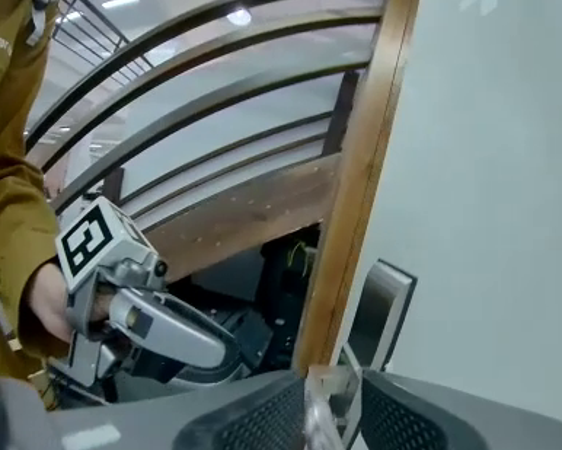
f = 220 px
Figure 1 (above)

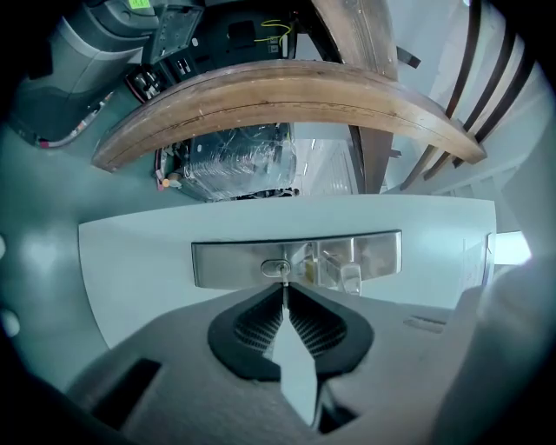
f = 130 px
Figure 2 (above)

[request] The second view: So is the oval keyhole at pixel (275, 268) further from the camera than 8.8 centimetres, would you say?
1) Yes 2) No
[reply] 1)
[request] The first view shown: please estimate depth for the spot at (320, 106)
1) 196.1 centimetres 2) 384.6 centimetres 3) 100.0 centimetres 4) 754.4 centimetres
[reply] 1)
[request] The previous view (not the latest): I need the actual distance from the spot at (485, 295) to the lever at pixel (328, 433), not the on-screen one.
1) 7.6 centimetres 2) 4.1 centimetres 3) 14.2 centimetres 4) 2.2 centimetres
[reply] 3)
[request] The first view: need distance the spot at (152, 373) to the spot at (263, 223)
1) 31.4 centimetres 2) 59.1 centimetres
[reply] 2)
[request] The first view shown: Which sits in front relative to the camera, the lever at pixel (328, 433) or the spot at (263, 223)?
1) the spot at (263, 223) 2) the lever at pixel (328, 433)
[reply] 2)
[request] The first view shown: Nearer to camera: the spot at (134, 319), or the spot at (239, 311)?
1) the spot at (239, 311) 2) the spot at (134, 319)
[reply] 2)
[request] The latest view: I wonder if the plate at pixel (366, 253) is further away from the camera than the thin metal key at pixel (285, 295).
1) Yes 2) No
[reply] 1)
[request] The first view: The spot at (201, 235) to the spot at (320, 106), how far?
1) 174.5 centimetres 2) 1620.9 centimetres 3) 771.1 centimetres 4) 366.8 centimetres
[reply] 1)
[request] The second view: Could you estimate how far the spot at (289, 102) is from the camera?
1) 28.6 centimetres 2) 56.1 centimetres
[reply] 1)
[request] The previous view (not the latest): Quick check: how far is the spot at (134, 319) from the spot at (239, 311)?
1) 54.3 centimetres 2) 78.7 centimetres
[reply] 2)
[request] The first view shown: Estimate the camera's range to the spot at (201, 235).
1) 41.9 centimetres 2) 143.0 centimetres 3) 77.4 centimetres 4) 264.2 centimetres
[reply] 3)
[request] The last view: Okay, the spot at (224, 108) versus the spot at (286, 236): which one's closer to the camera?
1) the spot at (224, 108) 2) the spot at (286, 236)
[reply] 2)
